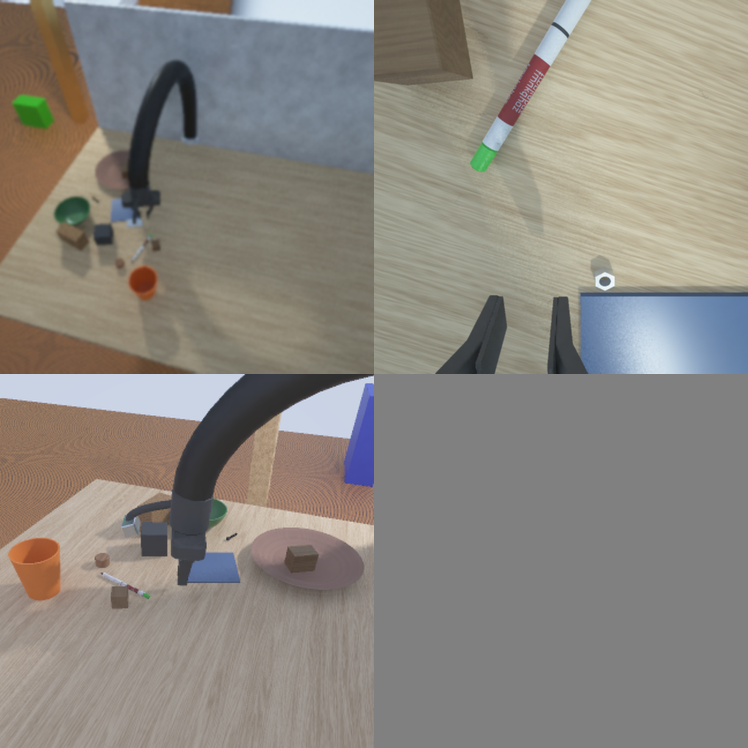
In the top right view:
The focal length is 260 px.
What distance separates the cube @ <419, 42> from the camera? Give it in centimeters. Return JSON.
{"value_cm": 8.0}
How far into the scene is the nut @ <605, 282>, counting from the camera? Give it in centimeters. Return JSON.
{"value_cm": 13.6}
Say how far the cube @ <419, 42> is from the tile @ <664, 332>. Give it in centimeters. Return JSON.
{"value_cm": 17.4}
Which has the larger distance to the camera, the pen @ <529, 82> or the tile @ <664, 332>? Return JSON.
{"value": "tile"}
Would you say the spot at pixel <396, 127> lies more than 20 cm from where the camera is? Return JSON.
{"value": false}
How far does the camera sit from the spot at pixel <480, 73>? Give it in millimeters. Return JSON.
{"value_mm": 110}
